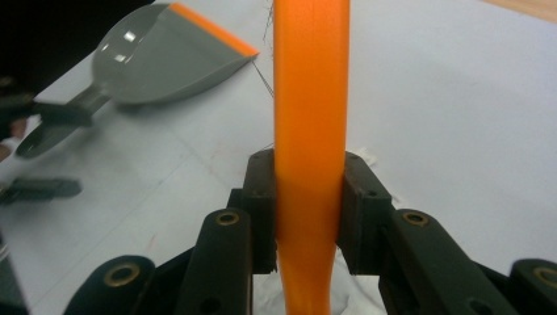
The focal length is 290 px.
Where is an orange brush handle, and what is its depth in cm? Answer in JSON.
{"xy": [311, 21], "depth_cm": 7.9}
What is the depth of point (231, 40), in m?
0.329
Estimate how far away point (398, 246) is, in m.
0.066
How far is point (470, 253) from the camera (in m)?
0.193
